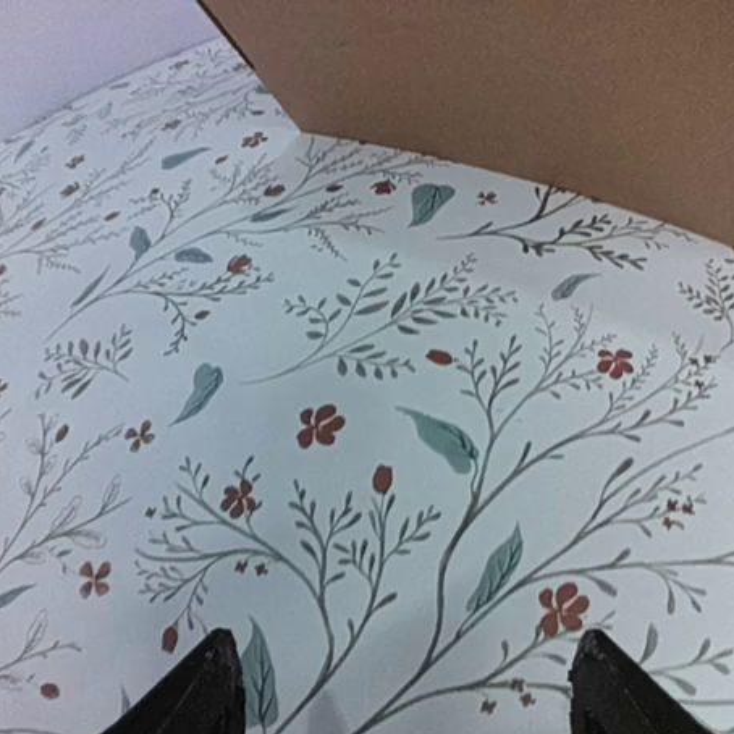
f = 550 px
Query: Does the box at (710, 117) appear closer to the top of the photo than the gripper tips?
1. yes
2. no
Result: 1. yes
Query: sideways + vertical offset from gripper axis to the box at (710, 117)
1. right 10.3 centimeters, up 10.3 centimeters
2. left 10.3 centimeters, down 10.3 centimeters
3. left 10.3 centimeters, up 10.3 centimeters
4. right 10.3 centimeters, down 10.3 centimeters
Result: 1. right 10.3 centimeters, up 10.3 centimeters
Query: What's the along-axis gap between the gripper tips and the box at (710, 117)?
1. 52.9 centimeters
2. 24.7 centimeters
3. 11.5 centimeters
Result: 3. 11.5 centimeters
